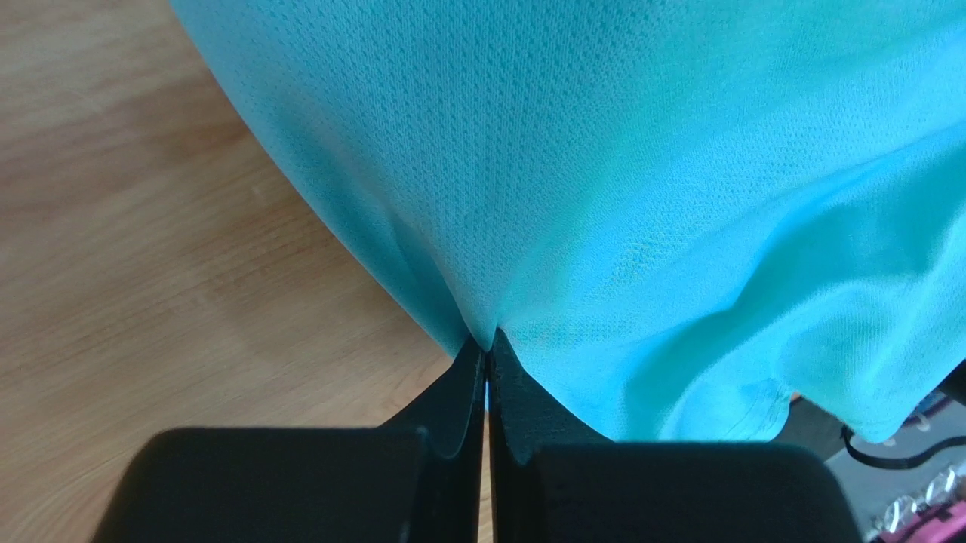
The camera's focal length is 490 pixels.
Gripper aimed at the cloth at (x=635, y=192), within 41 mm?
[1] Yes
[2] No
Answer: [2]
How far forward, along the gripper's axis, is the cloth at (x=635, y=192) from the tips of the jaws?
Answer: 28 mm.
